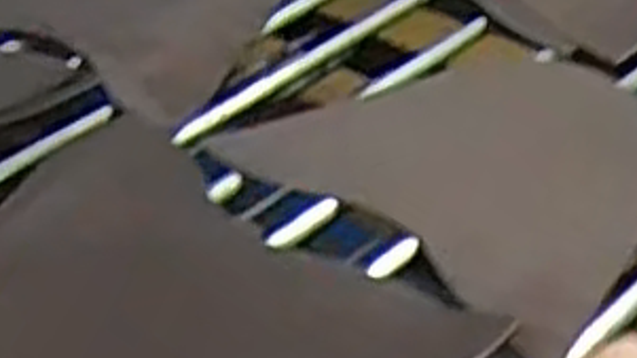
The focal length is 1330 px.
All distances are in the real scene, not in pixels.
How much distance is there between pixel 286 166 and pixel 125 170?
0.312ft

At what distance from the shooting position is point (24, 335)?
25.85 inches

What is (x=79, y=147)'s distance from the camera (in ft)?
2.618

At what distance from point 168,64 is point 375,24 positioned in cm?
14.9

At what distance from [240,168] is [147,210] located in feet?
0.230

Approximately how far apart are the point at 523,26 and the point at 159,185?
11.42 inches

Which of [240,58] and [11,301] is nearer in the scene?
[11,301]

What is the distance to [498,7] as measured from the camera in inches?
36.34

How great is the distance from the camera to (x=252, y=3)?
93.7 cm

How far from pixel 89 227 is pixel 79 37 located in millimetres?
218

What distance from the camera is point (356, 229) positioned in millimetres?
746

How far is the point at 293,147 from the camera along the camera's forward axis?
81.0 centimetres

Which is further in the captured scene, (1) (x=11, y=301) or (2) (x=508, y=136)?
(2) (x=508, y=136)

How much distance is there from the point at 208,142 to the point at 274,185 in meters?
0.058

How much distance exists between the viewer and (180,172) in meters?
0.778

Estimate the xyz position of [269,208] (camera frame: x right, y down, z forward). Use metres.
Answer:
(-0.028, 0.017, 0.757)

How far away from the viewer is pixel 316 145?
2.670 ft

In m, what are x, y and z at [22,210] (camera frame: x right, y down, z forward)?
(-0.166, 0.018, 0.741)

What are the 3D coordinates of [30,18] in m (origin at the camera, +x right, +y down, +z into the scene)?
(-0.206, -0.115, 0.943)

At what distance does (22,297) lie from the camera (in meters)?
0.684
